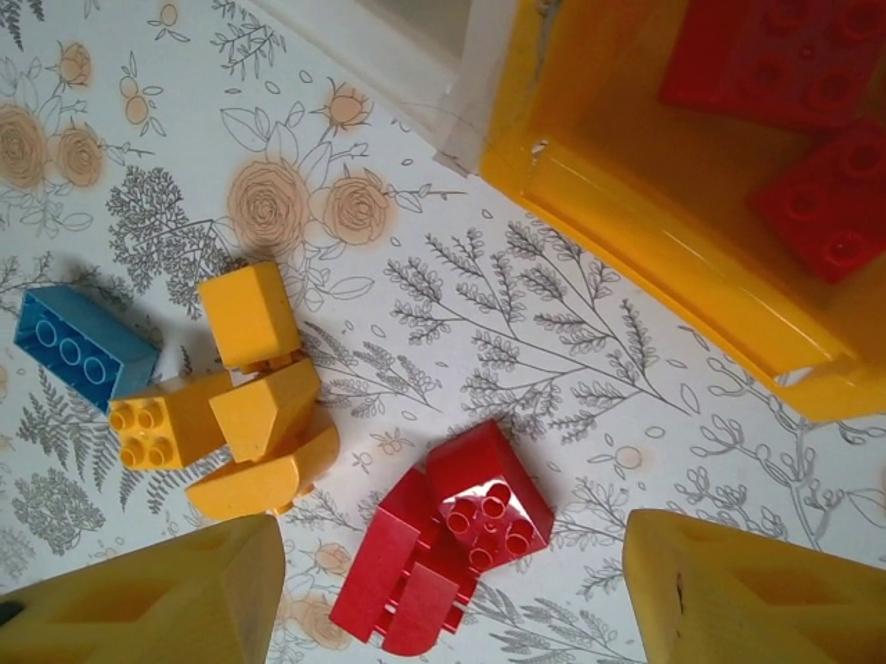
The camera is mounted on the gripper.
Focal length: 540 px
Query: If the camera image were mistakenly flipped horizontally, would the red lego at pixel (782, 62) appear to the right or left of the gripper?
Options: left | right
Result: left
Query: To stretch a string straight from the camera to one object, which needs the longer string, the yellow brick at pixel (247, 307) or the red lego at pixel (782, 62)?
Options: the yellow brick | the red lego
Result: the yellow brick
Query: Measuring distance in pixels from the image's bottom edge, which of the red lego at pixel (782, 62) or the yellow brick at pixel (247, 307) is closer?
Options: the yellow brick | the red lego
Result: the yellow brick
Query: If the gripper closed right now aiming at the red lego at pixel (782, 62), on which side of the red lego at pixel (782, 62), from the camera's view, would the gripper close, right or left?
Options: left | right
Result: left
Query: If the red lego at pixel (782, 62) and the yellow brick at pixel (247, 307) were lined up directly in front of the lens without changing how far each is from it, which would be at least partly hidden, the yellow brick at pixel (247, 307) or the red lego at pixel (782, 62)?
Options: the red lego | the yellow brick
Result: the yellow brick
